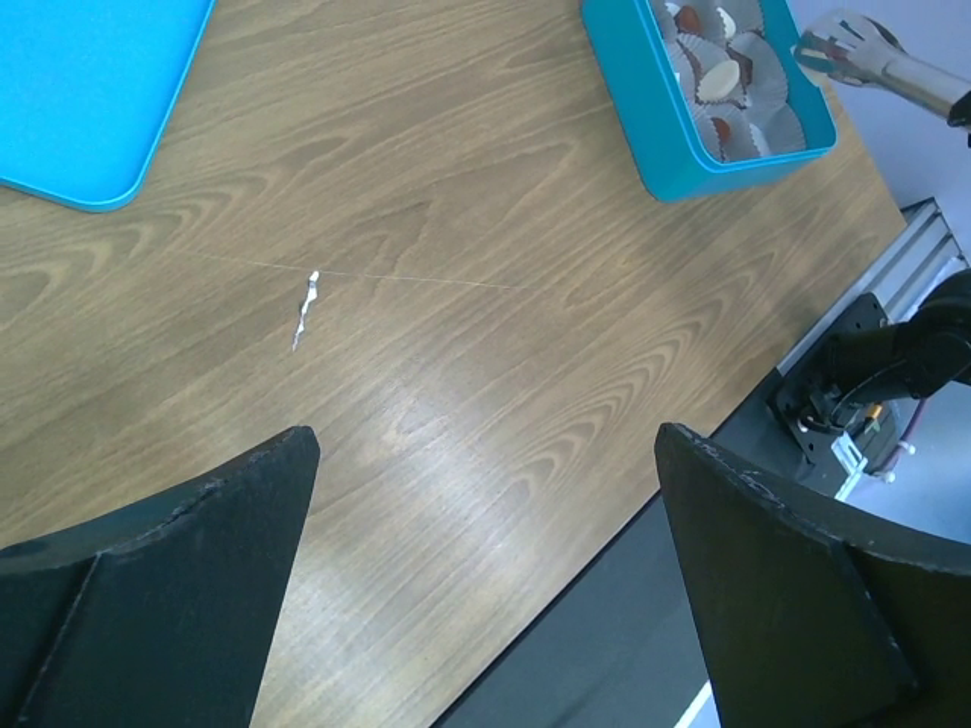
Between saying the teal box located at (675, 166) is on the photo's right and saying it is on the photo's left, which is the mistake, the first or the second?
A: the second
B: the first
=> A
Which half of a mirrored copy of this photo contains the small white scrap located at (314, 276), right or left?
A: left
B: right
=> B
Pushing it away from the image centre, which direction does the small white scrap located at (314, 276) go: left or right?
A: left
B: right
=> A
